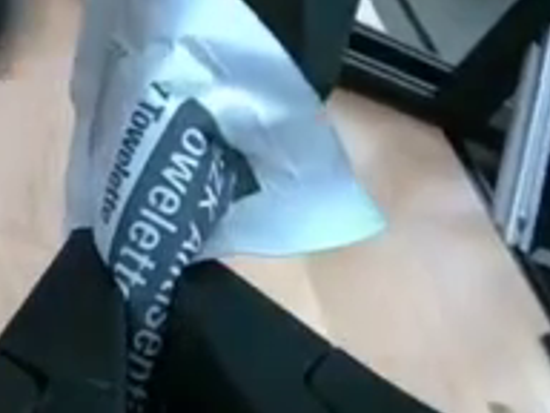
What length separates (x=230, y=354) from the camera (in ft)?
0.251

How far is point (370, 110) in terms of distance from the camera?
67.7cm

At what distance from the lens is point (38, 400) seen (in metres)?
0.066

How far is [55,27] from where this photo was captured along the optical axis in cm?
50.1

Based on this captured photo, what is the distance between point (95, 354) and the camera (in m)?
0.074

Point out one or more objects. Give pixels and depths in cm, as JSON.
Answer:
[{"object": "packet", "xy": [199, 136], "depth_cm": 9.5}]

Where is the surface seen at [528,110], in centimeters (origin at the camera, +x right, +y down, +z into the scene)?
(16.2, -6.6, 67.4)

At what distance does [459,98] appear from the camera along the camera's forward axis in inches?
28.00

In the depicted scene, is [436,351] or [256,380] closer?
[256,380]

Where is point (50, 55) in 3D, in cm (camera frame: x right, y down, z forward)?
(-11.8, -7.9, 48.0)

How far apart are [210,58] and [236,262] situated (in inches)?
14.29

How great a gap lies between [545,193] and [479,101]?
113 millimetres

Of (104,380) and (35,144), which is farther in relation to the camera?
(35,144)

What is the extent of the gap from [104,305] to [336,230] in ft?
0.097

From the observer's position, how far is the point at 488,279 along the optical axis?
601 millimetres

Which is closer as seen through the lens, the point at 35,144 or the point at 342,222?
the point at 342,222

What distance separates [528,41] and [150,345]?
0.637 m

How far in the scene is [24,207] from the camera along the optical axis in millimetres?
386
